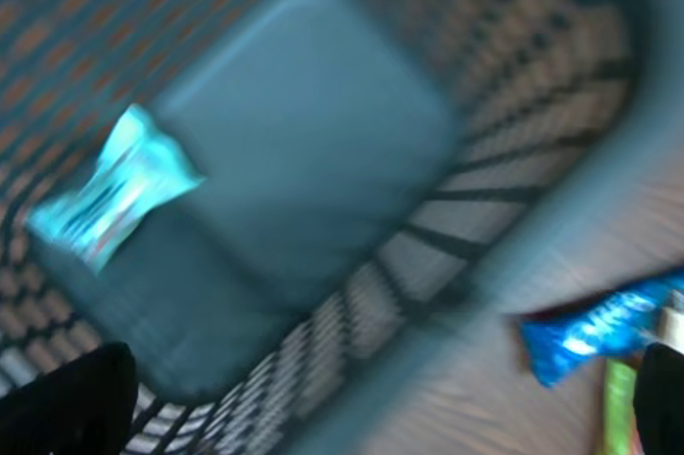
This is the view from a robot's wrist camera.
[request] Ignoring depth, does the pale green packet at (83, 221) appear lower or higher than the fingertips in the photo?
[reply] The pale green packet at (83, 221) is higher in the photo.
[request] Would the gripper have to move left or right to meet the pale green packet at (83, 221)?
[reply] I'd say left.
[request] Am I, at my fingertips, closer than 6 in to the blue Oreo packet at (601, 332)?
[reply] no
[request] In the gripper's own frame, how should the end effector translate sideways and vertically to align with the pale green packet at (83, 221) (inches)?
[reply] Go 9.4 in to the left and 4.2 in down.
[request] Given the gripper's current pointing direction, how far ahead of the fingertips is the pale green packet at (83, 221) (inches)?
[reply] The pale green packet at (83, 221): 10.4 in.
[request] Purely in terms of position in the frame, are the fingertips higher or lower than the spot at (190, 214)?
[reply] In the frame, the fingertips appear lower than the spot at (190, 214).
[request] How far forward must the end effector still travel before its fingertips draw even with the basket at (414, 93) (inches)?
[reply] Estimated 14.1 in.
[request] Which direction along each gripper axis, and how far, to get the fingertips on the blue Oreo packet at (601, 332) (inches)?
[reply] The TCP reaches the blue Oreo packet at (601, 332) after a tool-frame translation of 7.6 in to the right, 8.2 in down and 9.7 in forward.
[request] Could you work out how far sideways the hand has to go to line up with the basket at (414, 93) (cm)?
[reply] Probably 3.1 cm to the right.
